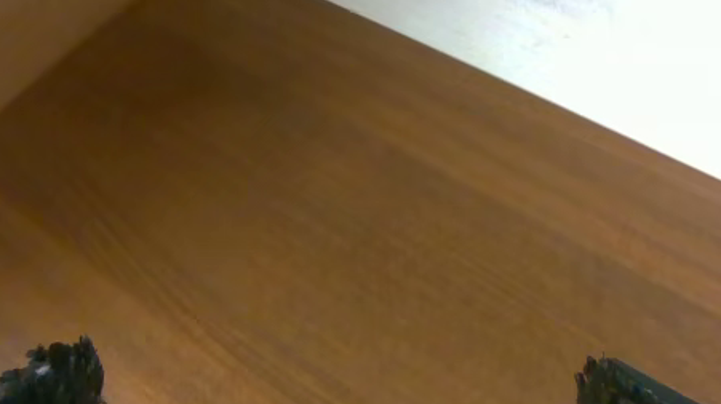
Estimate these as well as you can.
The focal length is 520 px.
In this picture, how far from the camera is the spot at pixel (475, 214)? A rough figure will do.
Approx. 519 millimeters.

In this picture, how far from the camera is the spot at pixel (611, 130)? A rough figure will do.
Approx. 574 millimeters.

In this picture, how far from the camera is the spot at pixel (429, 139)? A rough figure will do.
Approx. 564 millimeters.

In this picture, how far from the camera is the spot at pixel (8, 229)? A rough figure will do.
Approx. 502 millimeters.

In this picture, how far from the camera is the spot at pixel (322, 347)? A rough figure will do.
Approx. 452 millimeters.

